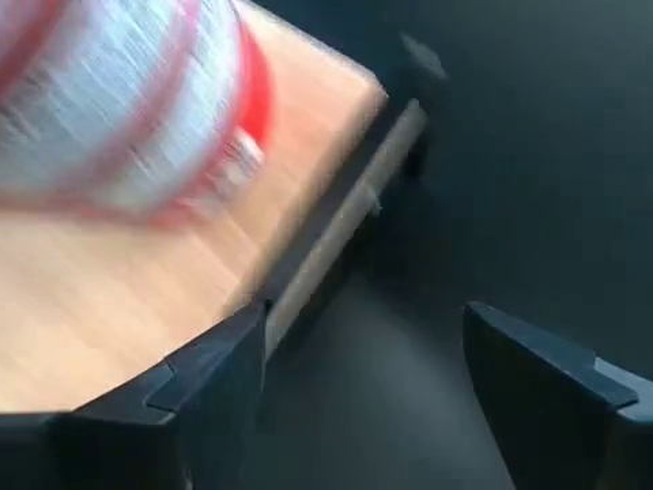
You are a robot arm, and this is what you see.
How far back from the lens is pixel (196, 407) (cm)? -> 6.2
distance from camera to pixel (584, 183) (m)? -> 0.267
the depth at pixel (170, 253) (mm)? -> 151
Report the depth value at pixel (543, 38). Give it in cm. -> 27.4
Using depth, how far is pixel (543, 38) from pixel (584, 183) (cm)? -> 9.4
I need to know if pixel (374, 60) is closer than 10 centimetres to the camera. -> No.
